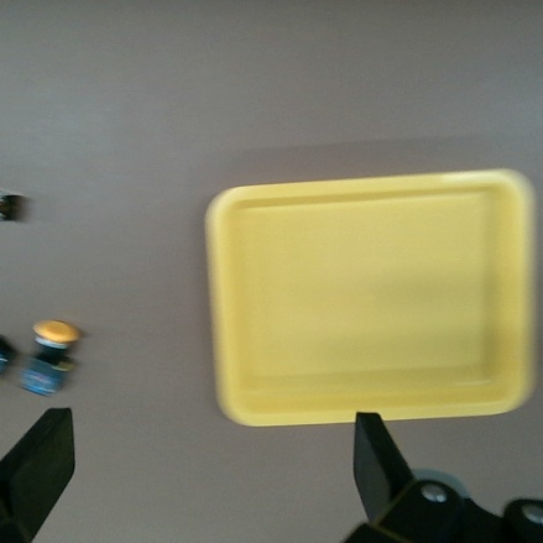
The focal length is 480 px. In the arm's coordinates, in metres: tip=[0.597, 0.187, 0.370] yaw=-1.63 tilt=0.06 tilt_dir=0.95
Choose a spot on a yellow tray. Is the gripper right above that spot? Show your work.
Yellow tray: pixel (369, 295)
Spot straight below the gripper: (254, 273)
Gap right in the image ≈ 0.127 m
Gap up in the image ≈ -0.025 m
Image right, in the arm's axes = (cos(yaw), sin(yaw)) = (cos(-1.63), sin(-1.63)) = (-0.059, -0.998)
Image up, in the arm's axes = (-sin(yaw), cos(yaw)) = (0.998, -0.059)
Move = gap right * image right + gap up * image up = 0.127 * (-0.059, -0.998) + (-0.025) * (0.998, -0.059) = (-0.032, -0.125) m
New position = tip + move = (0.597, 0.187) + (-0.032, -0.125) = (0.565, 0.062) m
Length of the move = sqrt((-0.032)^2 + (-0.125)^2) = 0.129 m
Lined up (within 0.02 m)? 0.129 >= 0.02, so no
